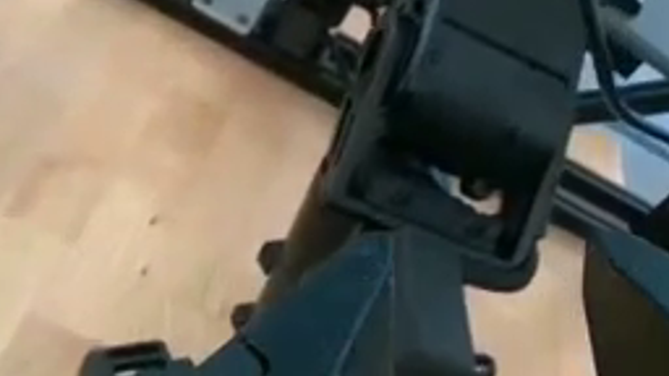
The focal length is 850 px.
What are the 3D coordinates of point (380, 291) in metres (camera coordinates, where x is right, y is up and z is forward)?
(0.005, -0.011, 0.089)

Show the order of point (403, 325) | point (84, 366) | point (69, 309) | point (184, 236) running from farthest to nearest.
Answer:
point (184, 236) > point (69, 309) > point (84, 366) > point (403, 325)

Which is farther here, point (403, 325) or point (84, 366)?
point (84, 366)

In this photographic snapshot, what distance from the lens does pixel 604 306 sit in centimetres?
9.6

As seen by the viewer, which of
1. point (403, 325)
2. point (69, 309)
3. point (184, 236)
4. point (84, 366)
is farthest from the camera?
point (184, 236)

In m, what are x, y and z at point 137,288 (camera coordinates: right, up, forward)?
(-0.112, -0.057, 0.503)

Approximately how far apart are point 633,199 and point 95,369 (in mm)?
552

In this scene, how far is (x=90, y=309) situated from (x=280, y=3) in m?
0.296

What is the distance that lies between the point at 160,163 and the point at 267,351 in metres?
0.508

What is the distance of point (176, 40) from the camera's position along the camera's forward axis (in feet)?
2.148

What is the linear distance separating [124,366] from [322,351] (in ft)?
0.984

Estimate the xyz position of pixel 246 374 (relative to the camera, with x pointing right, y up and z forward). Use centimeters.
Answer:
(-0.7, -1.5, 7.0)

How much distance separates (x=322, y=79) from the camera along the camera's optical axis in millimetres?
679

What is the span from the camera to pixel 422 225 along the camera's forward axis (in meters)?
0.281

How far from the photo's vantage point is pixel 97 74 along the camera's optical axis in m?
0.594

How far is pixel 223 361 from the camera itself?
0.240 feet

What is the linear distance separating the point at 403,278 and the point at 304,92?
0.437 meters

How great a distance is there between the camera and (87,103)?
22.59 inches

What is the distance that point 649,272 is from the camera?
3.48 inches

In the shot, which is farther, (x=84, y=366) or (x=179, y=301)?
(x=179, y=301)

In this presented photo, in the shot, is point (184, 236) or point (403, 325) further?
point (184, 236)

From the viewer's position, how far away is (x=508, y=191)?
0.291 meters

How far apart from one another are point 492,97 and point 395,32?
40mm
